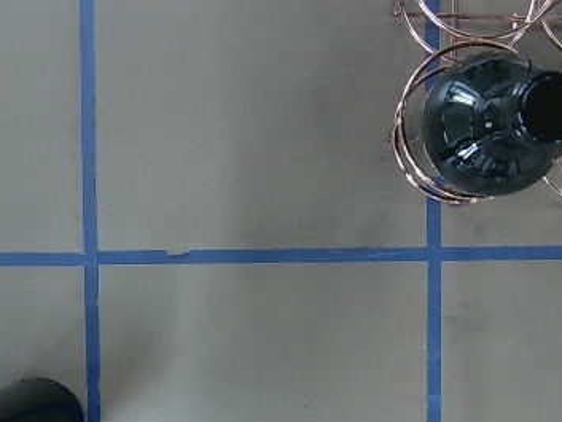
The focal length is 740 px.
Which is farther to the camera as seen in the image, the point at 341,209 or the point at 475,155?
the point at 341,209

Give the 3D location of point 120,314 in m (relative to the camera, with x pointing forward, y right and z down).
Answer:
(0.539, -0.115, 0.075)

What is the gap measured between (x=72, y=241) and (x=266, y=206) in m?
0.141

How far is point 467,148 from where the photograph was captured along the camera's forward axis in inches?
13.86

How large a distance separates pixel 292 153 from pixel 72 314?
195 millimetres

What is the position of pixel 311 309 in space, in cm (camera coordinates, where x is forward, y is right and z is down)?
(52.6, 2.1, 7.1)

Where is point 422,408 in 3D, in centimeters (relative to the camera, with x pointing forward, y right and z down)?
(51.7, 10.1, 14.1)

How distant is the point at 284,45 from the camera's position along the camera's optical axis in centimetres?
53.3

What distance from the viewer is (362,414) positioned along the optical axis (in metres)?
0.520

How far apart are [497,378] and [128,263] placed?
27.7 cm

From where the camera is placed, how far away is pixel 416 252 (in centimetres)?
52.0

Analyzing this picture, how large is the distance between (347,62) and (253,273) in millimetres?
163

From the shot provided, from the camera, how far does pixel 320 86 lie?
1.738 ft

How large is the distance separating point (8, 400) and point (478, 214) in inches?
13.20

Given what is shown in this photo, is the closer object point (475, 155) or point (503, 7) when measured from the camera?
point (475, 155)

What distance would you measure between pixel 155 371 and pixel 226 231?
4.47 inches

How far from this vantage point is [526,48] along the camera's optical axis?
0.518 m

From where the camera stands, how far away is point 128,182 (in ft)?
1.774

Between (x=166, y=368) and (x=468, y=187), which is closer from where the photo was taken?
(x=468, y=187)

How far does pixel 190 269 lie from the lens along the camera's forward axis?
1.755 ft

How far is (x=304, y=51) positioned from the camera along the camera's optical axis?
53.1 centimetres
